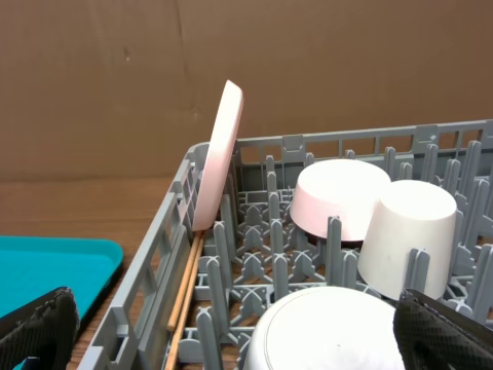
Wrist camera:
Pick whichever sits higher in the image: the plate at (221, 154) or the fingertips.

the plate at (221, 154)

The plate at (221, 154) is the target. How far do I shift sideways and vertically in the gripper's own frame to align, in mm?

left: 14 mm, down: 36 mm

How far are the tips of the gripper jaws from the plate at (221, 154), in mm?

234 mm

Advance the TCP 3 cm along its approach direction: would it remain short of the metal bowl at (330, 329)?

yes

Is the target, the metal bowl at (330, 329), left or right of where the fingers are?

right

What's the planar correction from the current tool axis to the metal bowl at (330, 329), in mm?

right: 53 mm, down: 80 mm

